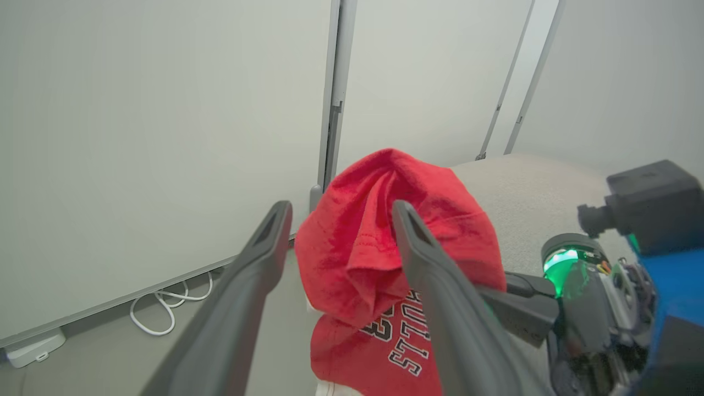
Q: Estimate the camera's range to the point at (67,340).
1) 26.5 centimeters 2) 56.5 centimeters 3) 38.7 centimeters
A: 2
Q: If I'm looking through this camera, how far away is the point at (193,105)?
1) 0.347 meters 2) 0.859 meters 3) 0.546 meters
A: 3
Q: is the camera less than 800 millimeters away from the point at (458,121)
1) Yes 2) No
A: 2
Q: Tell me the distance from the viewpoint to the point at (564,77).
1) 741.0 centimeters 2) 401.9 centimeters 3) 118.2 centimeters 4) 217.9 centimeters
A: 3
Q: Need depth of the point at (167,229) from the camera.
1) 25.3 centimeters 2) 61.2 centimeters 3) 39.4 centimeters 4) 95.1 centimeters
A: 2
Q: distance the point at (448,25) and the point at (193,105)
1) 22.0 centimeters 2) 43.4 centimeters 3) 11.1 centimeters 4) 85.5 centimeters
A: 4
